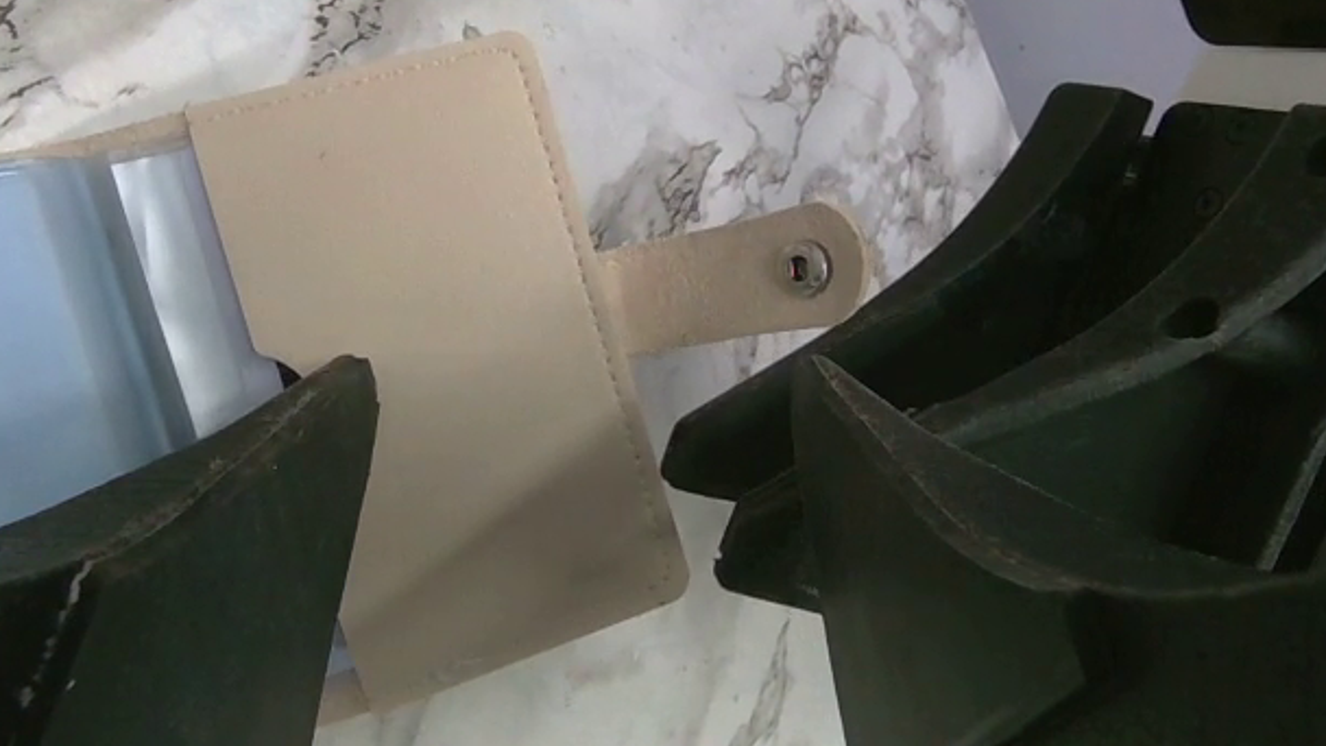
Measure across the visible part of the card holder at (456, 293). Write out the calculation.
Actual size ≈ 10.5 cm
Edges: (388, 59), (656, 608)
Apparent size = √((656 − 388)² + (608 − 59)²) = 611 px
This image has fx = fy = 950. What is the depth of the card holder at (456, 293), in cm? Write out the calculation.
Depth = focal length × actual size / apparent size = 950 × 10.5 / 611 = 16.3 cm
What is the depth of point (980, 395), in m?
0.149
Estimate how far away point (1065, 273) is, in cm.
19.1
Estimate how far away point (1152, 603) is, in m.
0.049
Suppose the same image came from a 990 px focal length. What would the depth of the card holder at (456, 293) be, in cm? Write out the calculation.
Depth = focal length × actual size / apparent size = 990 × 10.5 / 611 = 17.0 cm
